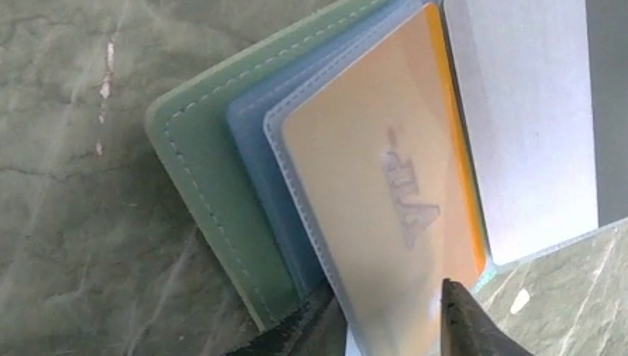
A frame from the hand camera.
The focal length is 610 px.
Looking at the orange credit card at <386, 194> and point <111, 45>, the one further back is the orange credit card at <386, 194>.
The range from the camera to point <93, 286> is 12.5 cm.
Point <127, 117> sits 11.9 cm from the camera.
